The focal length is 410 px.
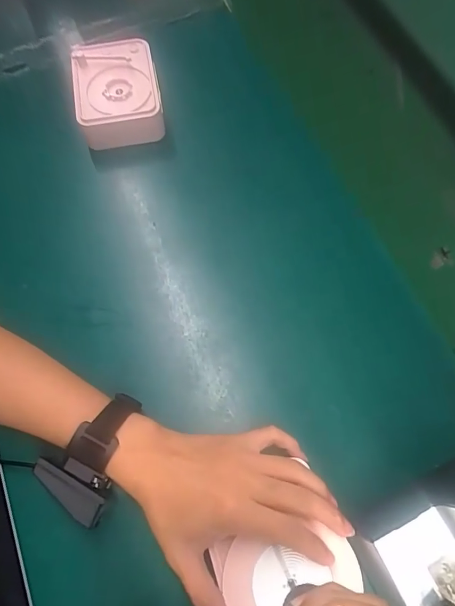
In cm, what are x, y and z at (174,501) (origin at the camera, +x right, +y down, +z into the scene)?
(-4.0, 14.9, 30.6)

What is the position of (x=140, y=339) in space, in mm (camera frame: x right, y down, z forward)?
(-89, 37, 418)

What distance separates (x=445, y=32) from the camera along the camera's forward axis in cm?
93.9

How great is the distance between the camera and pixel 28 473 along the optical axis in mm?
364

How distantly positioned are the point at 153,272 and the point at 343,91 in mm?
642

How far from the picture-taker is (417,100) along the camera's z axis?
0.756 meters

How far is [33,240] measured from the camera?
0.563m

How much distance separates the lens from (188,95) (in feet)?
2.778

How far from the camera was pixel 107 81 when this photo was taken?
473 mm

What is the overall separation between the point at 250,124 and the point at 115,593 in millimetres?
912

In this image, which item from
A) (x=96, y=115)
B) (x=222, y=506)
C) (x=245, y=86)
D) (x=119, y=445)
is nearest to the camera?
(x=222, y=506)

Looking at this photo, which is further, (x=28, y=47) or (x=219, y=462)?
(x=28, y=47)

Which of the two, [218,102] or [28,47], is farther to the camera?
[218,102]

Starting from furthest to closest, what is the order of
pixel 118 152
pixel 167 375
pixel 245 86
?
1. pixel 245 86
2. pixel 118 152
3. pixel 167 375

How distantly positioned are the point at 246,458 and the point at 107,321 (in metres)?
0.200

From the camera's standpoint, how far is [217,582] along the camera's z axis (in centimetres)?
30.4

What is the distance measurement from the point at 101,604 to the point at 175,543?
9.3cm

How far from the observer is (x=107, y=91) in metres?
0.473

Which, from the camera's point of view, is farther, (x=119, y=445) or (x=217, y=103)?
(x=217, y=103)

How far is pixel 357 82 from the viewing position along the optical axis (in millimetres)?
802

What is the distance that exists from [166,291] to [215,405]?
0.131 metres

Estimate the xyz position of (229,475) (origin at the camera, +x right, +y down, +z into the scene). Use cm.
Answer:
(0.2, 13.2, 31.2)

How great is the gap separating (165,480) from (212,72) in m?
0.706
